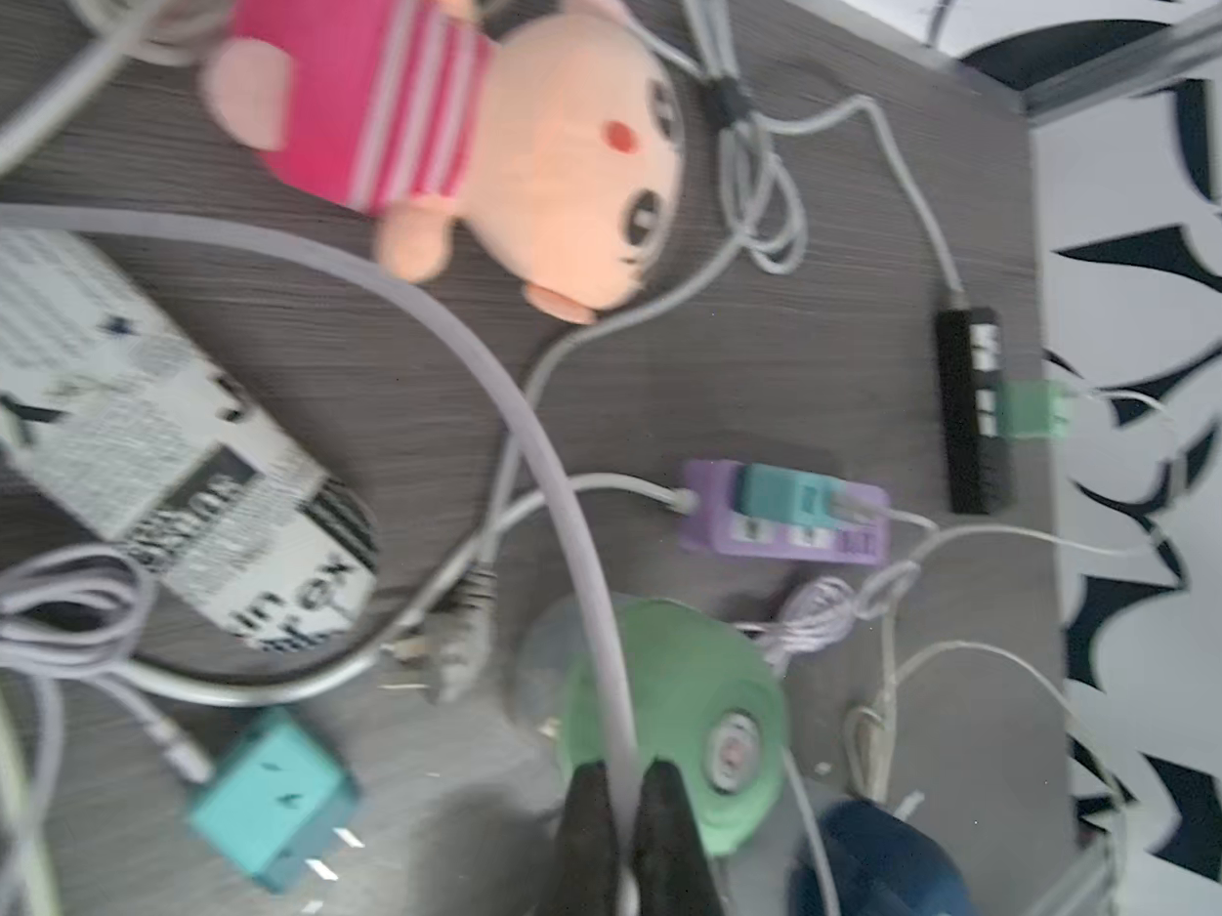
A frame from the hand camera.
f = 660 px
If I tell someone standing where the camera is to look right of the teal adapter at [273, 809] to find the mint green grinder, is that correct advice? yes
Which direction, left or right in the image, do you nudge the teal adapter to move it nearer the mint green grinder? right
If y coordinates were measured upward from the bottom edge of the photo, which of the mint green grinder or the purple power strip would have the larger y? the purple power strip
